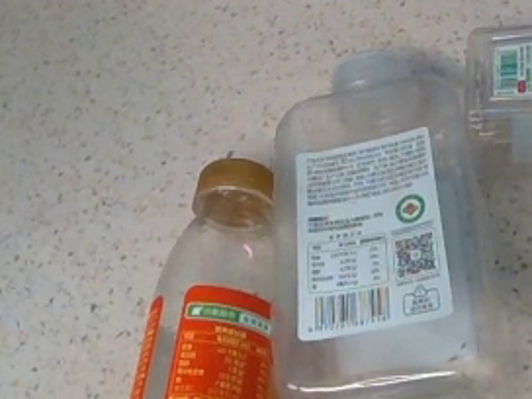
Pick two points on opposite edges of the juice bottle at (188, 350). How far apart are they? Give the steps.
Actual size: about 5.2 cm
Endpoints: (143, 341), (271, 369)
Size in pixels = sqrt((271 - 143)^2 + (369 - 341)^2) = 131 px
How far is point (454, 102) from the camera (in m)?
0.329
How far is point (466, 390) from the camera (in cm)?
26.9
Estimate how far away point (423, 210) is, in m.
0.302
